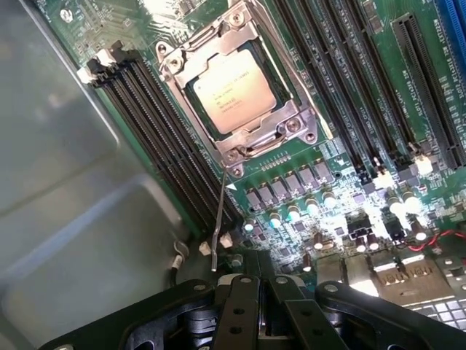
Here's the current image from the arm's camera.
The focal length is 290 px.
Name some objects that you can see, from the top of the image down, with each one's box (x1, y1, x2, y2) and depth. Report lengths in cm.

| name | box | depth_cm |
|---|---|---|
| black expansion slot | [274, 0, 373, 186] | 16.1 |
| black expansion slot | [317, 0, 412, 170] | 15.1 |
| green motherboard | [36, 0, 466, 273] | 17.3 |
| black RAM slot | [341, 0, 420, 156] | 14.9 |
| black expansion slot | [296, 1, 385, 171] | 15.5 |
| black expansion slot | [392, 14, 466, 169] | 14.2 |
| black expansion slot | [87, 42, 241, 234] | 19.6 |
| metal CPU socket | [194, 50, 277, 134] | 17.4 |
| metal lever | [242, 135, 287, 159] | 18.4 |

